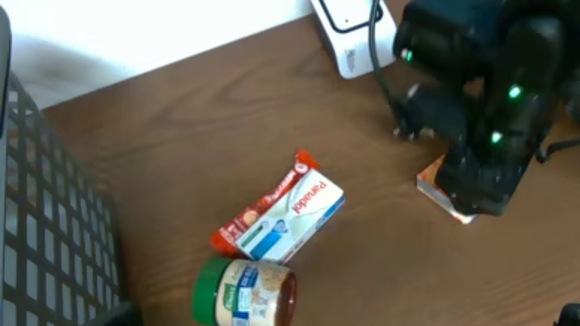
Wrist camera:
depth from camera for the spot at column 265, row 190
~23 in
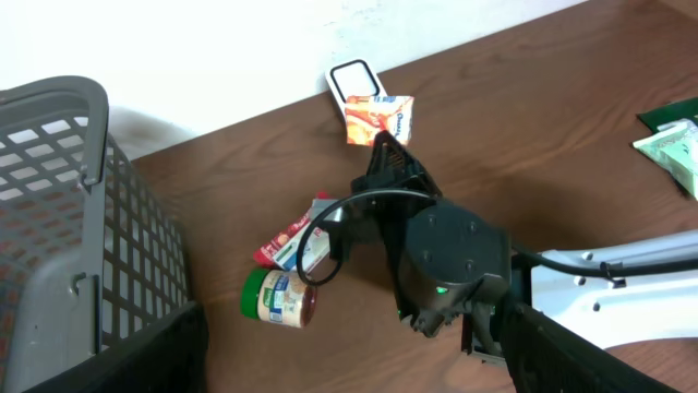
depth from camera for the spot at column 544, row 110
~26 in
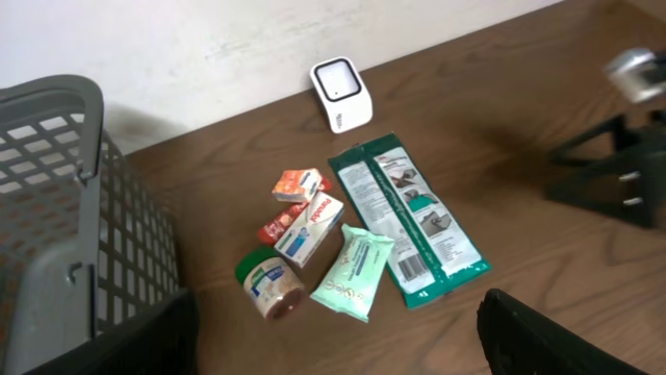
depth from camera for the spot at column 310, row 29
~25 in
